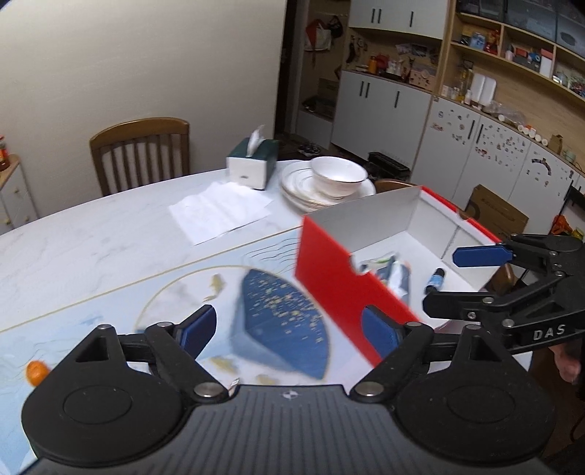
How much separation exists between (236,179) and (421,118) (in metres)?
1.84

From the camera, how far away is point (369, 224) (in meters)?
0.44

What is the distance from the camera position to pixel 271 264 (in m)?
0.42

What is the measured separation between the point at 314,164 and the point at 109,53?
99.4 cm

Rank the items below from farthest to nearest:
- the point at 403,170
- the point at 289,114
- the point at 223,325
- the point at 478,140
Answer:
the point at 289,114 → the point at 403,170 → the point at 478,140 → the point at 223,325

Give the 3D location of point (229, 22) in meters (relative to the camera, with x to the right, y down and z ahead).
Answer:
(-0.271, -0.989, 0.905)

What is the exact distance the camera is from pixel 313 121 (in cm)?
282.9

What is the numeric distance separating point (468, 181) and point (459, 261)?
184.7 cm

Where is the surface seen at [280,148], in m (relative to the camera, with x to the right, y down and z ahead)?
(-0.096, -1.038, 2.852)

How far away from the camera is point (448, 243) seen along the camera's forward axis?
17.75 inches

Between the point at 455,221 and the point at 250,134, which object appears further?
the point at 250,134

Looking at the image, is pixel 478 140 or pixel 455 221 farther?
pixel 478 140

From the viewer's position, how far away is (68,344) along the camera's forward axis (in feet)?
0.84

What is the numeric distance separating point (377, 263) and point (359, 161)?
240.8 cm

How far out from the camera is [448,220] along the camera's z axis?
1.439 ft

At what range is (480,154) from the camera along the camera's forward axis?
1484 mm

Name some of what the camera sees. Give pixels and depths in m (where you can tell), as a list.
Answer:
- plastic-wrapped packet (391, 270): 0.363 m
- white bowl (336, 175)
- red-and-white cardboard box (339, 277): 0.313 m
- small blue bottle (434, 280): 0.391 m
- blue patterned mat (281, 322): 0.344 m
- green tissue box (252, 164): 0.561 m

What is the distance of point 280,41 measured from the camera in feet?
3.56
